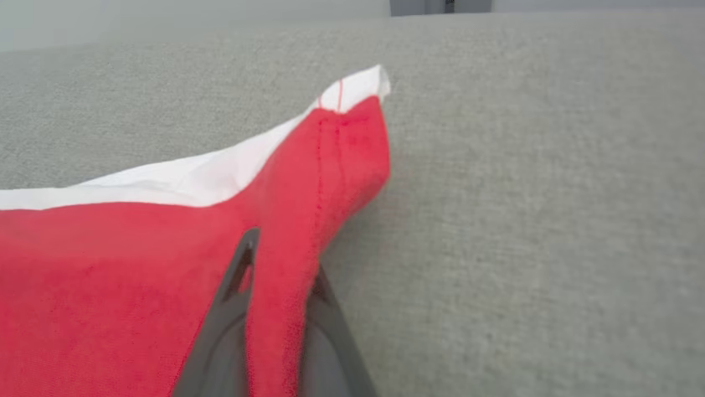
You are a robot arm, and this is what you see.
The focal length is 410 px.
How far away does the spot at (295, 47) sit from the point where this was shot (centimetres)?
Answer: 23.2 centimetres
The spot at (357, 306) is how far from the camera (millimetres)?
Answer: 123 millimetres
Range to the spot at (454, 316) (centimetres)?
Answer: 11.9 centimetres
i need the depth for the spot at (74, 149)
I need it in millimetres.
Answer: 194 millimetres
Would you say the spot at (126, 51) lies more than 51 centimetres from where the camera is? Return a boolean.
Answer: false
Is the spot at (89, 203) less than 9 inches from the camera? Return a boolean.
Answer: true
